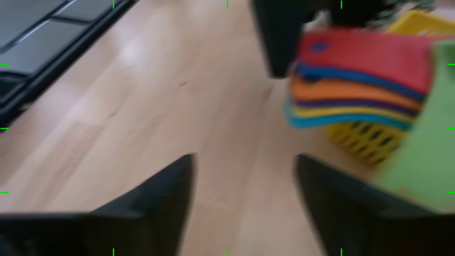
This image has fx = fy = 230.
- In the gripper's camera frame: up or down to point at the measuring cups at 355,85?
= up
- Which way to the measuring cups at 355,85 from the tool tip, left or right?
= right
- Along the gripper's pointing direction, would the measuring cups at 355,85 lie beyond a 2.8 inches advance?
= no
